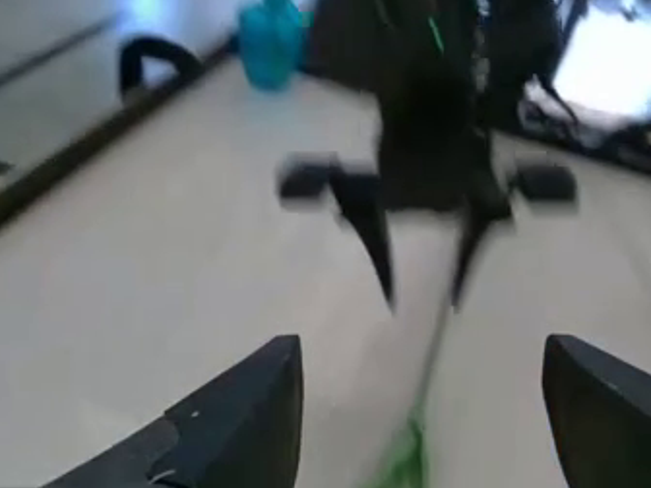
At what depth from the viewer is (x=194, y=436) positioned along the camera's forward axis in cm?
7.0

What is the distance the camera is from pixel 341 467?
0.407 meters

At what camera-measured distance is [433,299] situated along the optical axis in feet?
1.781

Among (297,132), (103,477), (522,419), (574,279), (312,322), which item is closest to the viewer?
(103,477)

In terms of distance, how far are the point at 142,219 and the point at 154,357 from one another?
161 millimetres

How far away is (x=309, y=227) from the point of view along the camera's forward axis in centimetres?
59.9

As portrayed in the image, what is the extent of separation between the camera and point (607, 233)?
0.658 m

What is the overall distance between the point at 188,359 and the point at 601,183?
0.540m

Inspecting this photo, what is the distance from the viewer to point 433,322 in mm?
522

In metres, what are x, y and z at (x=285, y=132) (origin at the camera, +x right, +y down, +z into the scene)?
(-0.044, -0.127, 0.729)

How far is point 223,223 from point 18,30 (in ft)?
8.564

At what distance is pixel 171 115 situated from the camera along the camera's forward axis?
724 mm

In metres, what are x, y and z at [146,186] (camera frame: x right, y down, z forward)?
(-0.170, -0.054, 0.614)

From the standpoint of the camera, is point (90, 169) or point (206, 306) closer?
point (206, 306)

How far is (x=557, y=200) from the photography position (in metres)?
0.371

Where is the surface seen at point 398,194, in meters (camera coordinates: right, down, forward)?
(0.038, -0.026, 0.327)

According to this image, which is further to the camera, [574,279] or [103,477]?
[574,279]

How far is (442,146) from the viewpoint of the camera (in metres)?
0.323

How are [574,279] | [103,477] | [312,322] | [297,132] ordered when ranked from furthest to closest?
[297,132] > [574,279] > [312,322] > [103,477]

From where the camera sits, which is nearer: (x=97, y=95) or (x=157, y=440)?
(x=157, y=440)

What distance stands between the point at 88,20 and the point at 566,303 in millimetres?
2880

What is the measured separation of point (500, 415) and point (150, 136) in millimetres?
460

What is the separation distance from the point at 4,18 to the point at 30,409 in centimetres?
286.9
